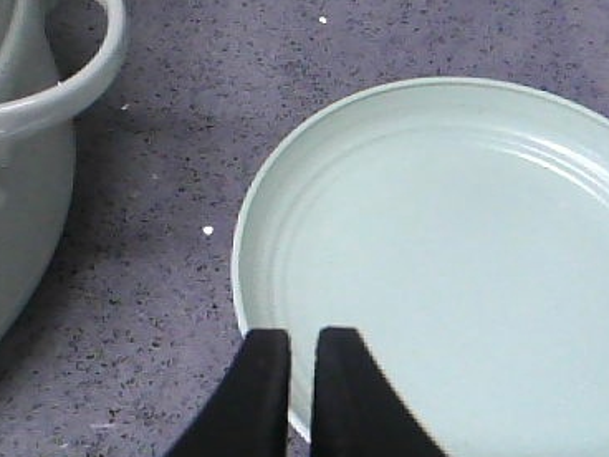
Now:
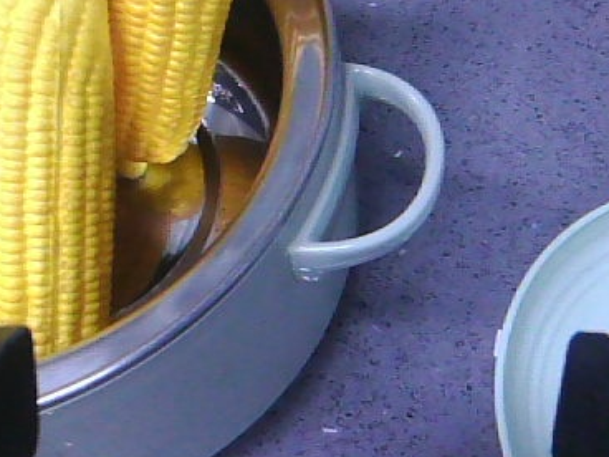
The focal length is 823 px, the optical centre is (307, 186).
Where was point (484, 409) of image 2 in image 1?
[231, 323]
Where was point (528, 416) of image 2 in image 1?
[272, 313]
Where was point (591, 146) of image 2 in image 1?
[310, 78]
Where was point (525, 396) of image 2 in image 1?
[267, 296]
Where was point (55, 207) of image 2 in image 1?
out of view
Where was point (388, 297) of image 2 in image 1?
[124, 238]
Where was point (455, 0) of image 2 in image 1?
out of view
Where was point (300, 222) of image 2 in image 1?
out of view
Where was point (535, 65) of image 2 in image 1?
[251, 17]
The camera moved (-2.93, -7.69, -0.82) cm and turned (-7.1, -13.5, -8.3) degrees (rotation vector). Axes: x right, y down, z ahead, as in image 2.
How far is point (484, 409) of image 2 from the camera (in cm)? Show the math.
In image 1: (231, 323)
Lens distortion: small
With the camera's turn undone = (231, 323) rotated by (7.1, 13.5, 8.3) degrees = (414, 222)
Parallax in y = 222 - 409 = -187 px
Pixels from centre = 222 - 186 = 36 px
Depth = (focal length * move down - pixels from centre * move ahead) / parallax = (823 * (-7.69) - 36 * (-0.82)) / (-187) = (-6328.87 - (-29.52)) / (-187) = -6299.35 / (-187) = 33.7 cm
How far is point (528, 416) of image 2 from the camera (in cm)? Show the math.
In image 1: (272, 313)
Lens distortion: small
With the camera's turn undone = (272, 313) rotated by (7.1, 13.5, 8.3) degrees = (456, 219)
Parallax in y = 219 - 416 = -197 px
Pixels from centre = 219 - 186 = 33 px
Depth = (focal length * move down - pixels from centre * move ahead) / parallax = (823 * (-7.69) - 33 * (-0.82)) / (-197) = (-6328.87 - (-27.06)) / (-197) = -6301.81 / (-197) = 32.0 cm
